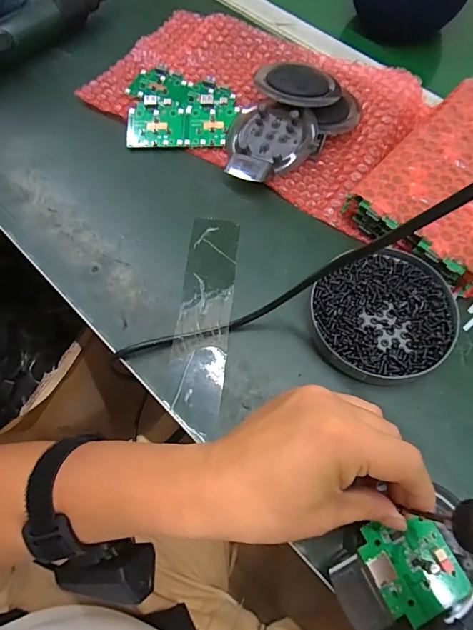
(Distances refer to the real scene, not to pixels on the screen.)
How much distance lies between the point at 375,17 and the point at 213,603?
27.57 inches

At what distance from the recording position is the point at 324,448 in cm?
19.9

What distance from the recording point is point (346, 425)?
203 millimetres

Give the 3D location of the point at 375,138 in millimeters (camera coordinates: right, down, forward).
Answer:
(138, -174, 403)

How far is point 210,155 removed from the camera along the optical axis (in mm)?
416

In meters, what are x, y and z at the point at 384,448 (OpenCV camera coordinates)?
(0.074, 0.067, 0.205)

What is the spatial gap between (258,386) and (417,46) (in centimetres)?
49.6

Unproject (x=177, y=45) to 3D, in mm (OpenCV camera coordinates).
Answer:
(-70, -321, 484)

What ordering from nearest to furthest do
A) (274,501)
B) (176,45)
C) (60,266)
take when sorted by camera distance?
(274,501), (60,266), (176,45)

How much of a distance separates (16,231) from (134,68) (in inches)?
9.44

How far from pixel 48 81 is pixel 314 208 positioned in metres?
0.342

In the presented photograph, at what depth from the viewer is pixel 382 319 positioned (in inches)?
12.93

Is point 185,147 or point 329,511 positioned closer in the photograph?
point 329,511

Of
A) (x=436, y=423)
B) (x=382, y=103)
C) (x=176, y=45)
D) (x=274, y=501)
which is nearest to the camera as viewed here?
(x=274, y=501)

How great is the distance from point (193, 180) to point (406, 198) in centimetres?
20.2

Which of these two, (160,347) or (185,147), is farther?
(185,147)

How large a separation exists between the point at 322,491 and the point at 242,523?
0.044 metres

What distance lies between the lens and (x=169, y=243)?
14.89 inches

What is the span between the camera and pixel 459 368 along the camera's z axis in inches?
12.70

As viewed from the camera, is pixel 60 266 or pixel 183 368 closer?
pixel 183 368

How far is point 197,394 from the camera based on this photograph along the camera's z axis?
318 mm

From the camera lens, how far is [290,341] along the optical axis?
1.106 feet

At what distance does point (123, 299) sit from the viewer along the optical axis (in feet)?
1.157
